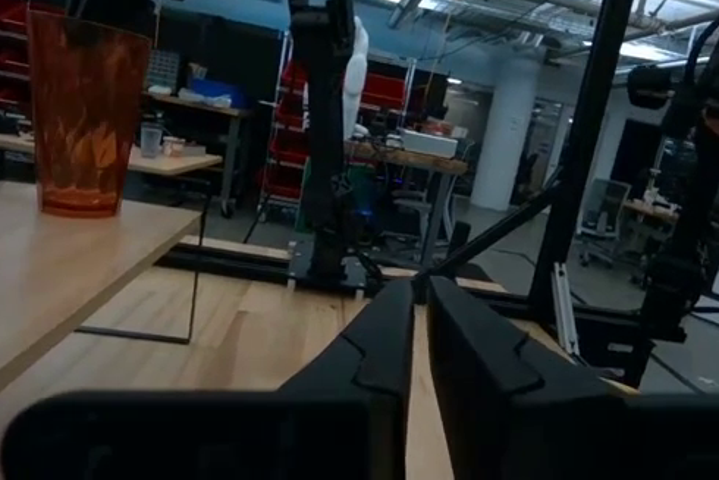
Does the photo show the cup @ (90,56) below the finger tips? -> No
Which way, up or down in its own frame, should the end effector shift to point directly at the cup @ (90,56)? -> Up
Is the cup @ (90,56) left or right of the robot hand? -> Left
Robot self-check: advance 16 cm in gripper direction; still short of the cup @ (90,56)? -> Yes
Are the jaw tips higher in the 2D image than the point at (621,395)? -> Yes
